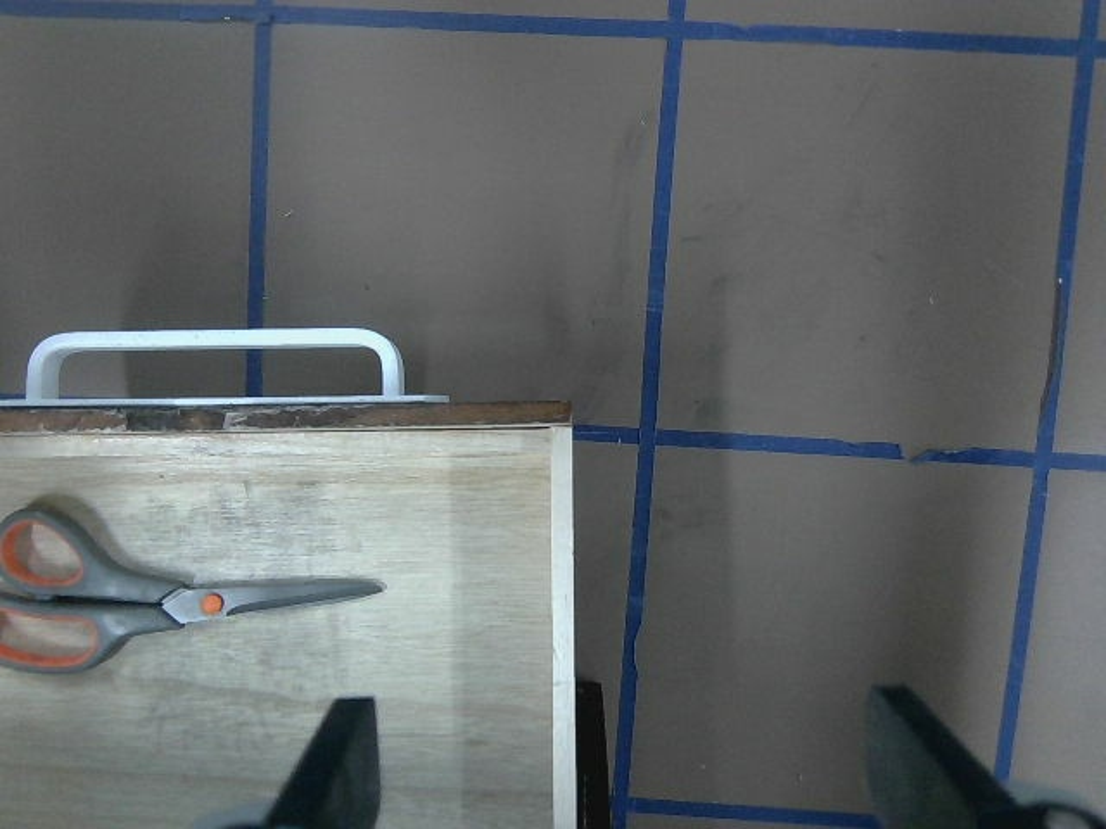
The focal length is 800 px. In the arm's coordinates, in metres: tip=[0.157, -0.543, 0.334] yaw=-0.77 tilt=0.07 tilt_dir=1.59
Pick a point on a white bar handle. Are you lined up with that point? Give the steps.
White bar handle: pixel (44, 367)
Spot straight below the gripper: (604, 483)
Gap right in the picture ~ -0.254 m
Gap up in the picture ~ 0.075 m
Picture right, in the arm's axes = (cos(yaw), sin(yaw)) = (cos(-0.77), sin(-0.77)) = (0.718, -0.696)
Picture up, in the arm's axes = (-sin(yaw), cos(yaw)) = (0.696, 0.718)
Move = gap right * picture right + gap up * picture up = -0.254 * (0.718, -0.696) + 0.075 * (0.696, 0.718) = (-0.130, 0.231) m
New position = tip + move = (0.157, -0.543) + (-0.130, 0.231) = (0.027, -0.312) m
Distance to move = sqrt((-0.130)**2 + 0.231**2) = 0.265 m
Lined up (within 0.02 m)? 0.265 >= 0.02, so no
